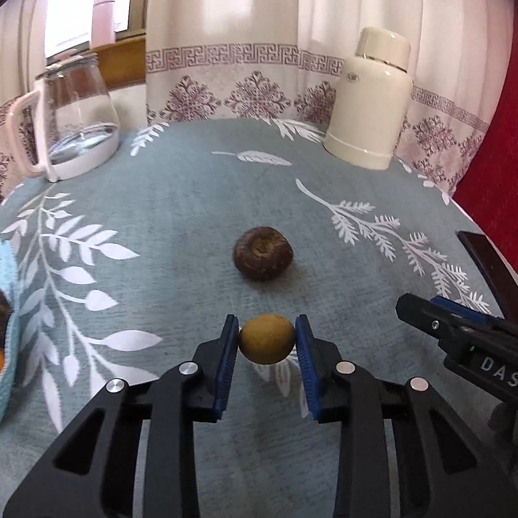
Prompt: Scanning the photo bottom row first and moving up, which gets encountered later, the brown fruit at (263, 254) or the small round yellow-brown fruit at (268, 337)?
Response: the brown fruit

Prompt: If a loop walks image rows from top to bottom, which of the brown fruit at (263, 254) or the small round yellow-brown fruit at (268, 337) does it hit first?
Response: the brown fruit

